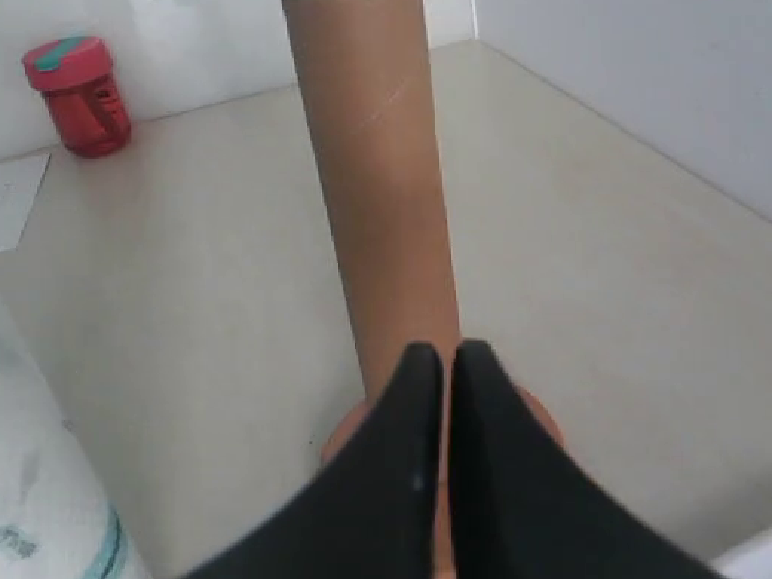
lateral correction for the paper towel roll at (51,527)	left
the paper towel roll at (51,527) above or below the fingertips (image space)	below
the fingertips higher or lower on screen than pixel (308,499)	higher
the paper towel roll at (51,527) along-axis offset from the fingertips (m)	0.11
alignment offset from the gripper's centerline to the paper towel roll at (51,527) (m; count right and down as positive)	(-0.14, 0.13)
